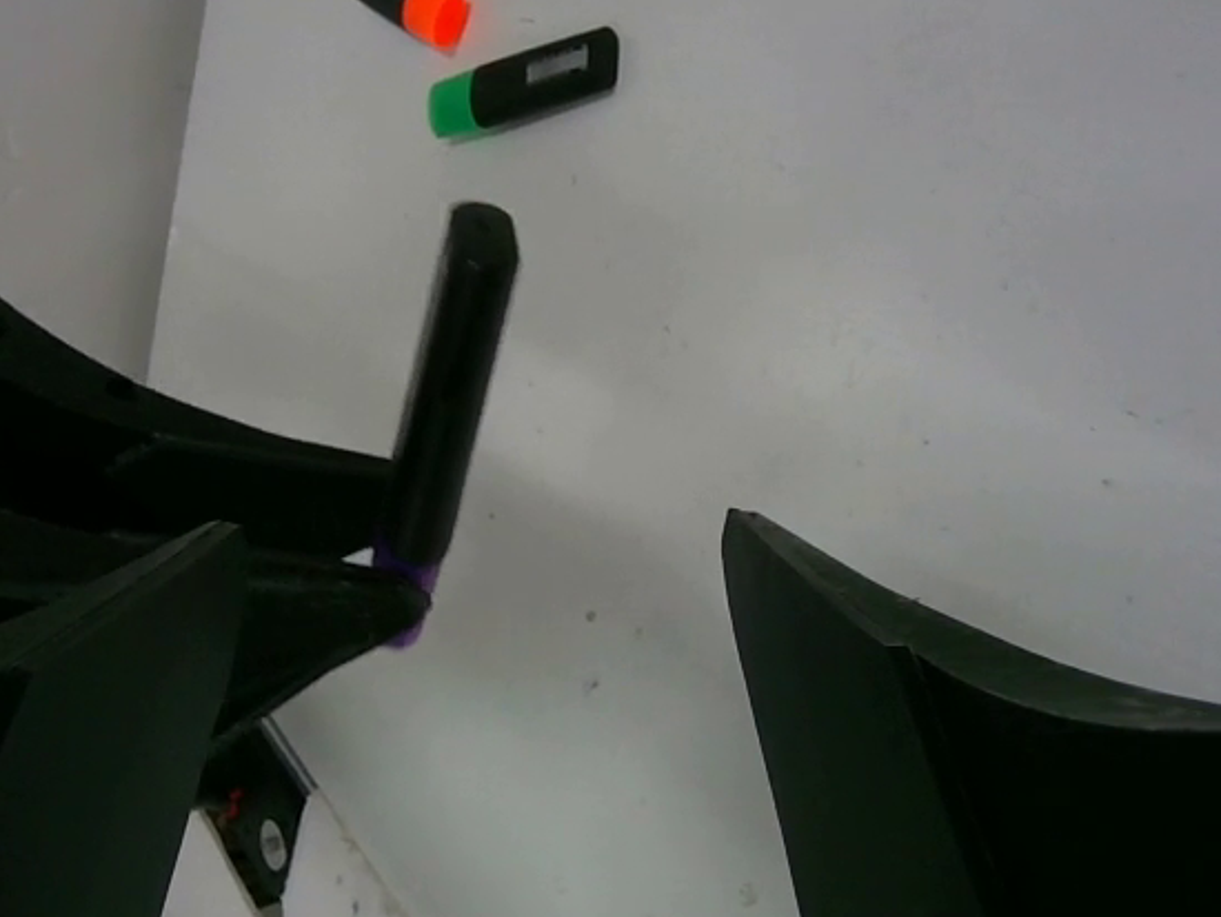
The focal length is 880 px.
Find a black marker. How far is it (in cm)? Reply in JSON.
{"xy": [562, 72], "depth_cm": 34.2}
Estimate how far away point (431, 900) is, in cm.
41.9
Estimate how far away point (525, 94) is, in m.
0.36
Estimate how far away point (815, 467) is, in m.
0.27
